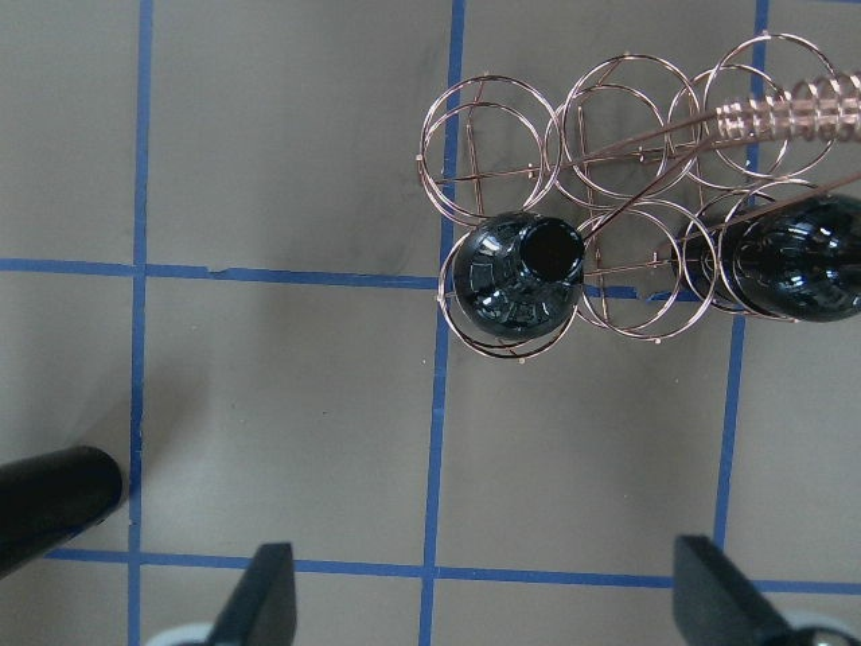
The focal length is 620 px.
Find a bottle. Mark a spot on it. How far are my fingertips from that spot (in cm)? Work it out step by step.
Where the fingertips would meet: pixel (480, 552), depth ~ 16.0 cm
Bottle: pixel (518, 265), depth ~ 24.6 cm
Ahead = object depth - fingertip depth = 24.6 - 16.0 = 8.6 cm
Right of the fingertips ~ 2.1 cm
Down from the fingertips ~ -8.1 cm
Distance = sqrt(ahead**2 + right**2 + down**2) = sqrt(8.6**2 + 2.1**2 + (-8.1)**2) = 12.0 cm
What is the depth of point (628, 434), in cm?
50.6
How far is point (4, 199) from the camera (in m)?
0.491
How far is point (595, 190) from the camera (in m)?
0.487
